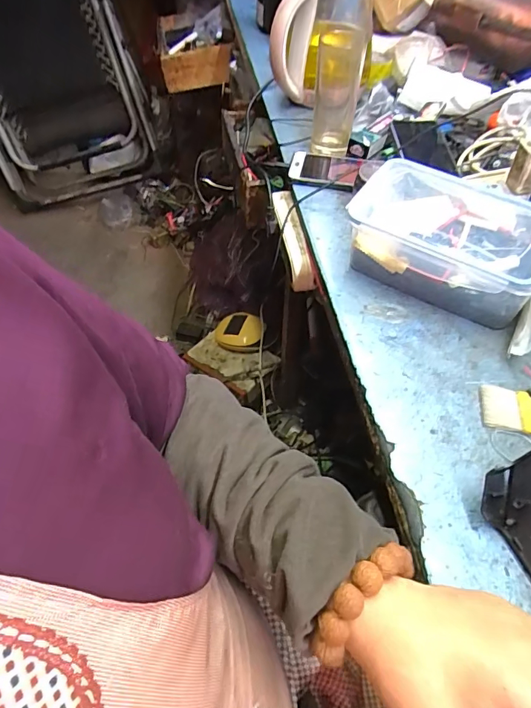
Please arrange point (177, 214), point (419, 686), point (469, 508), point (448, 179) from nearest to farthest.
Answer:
point (419, 686) < point (469, 508) < point (448, 179) < point (177, 214)

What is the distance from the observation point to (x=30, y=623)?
0.170 metres

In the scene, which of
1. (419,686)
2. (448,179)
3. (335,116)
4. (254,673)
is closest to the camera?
(419,686)

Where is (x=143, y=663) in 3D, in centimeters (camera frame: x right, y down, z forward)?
(-5.5, 14.0, 20.9)

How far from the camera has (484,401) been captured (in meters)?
0.416

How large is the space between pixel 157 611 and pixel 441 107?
0.793m

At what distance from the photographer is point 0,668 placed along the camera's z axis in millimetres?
160

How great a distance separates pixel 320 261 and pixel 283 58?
0.432m

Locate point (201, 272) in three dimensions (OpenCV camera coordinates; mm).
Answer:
(-228, -292, 1619)

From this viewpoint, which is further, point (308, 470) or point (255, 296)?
point (255, 296)

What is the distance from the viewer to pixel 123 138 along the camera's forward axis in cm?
188.5

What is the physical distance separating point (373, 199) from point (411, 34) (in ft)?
1.892

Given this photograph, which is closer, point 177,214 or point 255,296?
point 255,296

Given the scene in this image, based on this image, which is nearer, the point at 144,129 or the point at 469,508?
the point at 469,508

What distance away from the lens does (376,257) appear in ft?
1.634

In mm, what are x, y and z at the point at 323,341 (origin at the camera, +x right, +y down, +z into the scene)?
(157, -35, 1208)

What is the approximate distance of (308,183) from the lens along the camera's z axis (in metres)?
0.648

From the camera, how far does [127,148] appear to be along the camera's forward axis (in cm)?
189.9

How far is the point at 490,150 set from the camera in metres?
0.655

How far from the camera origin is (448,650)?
0.248 metres

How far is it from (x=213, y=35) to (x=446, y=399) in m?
1.297

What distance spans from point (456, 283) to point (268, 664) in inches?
14.86

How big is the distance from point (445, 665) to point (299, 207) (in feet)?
1.725
